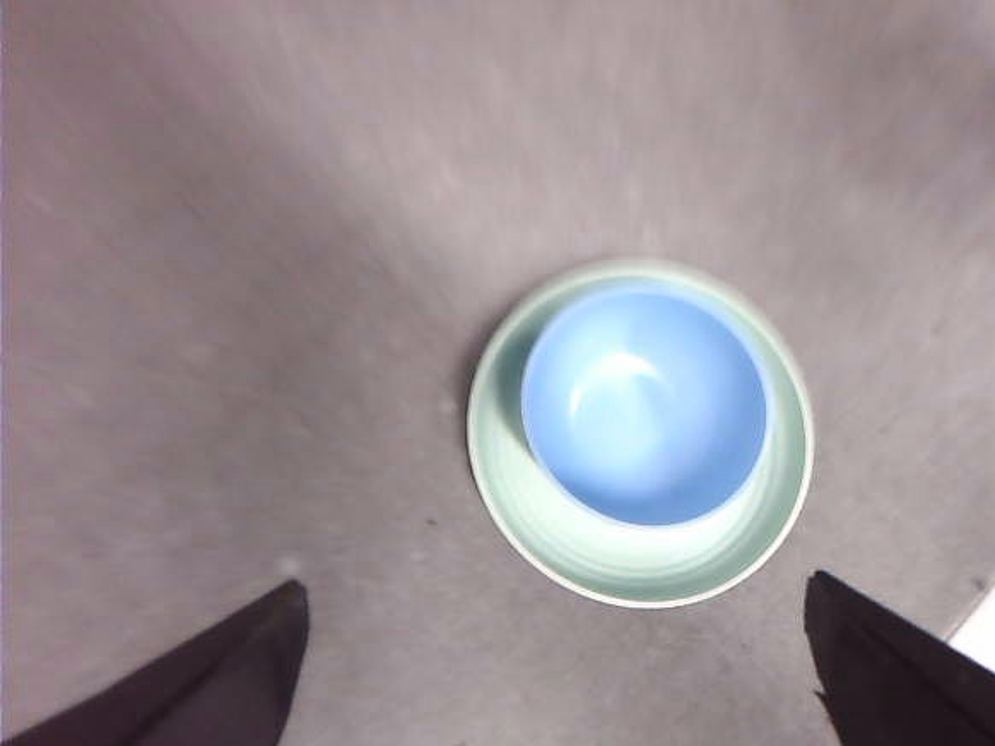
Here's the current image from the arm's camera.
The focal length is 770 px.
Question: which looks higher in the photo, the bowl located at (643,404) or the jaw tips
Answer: The bowl located at (643,404) is higher in the photo.

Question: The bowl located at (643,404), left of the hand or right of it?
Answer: Right, that's it.

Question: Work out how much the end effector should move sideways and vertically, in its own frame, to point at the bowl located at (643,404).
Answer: The gripper should go 4.9 centimeters right and 8.8 centimeters down.

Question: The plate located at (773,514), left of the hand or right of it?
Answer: Right, that's it.

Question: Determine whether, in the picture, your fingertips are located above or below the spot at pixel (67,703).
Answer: In the picture, the fingertips are above the spot at pixel (67,703).

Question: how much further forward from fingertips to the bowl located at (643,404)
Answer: 33.1 centimeters from the fingertips.

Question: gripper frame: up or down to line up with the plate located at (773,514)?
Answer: Go down.

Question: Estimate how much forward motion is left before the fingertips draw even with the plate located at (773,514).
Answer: 30.6 centimeters ahead.

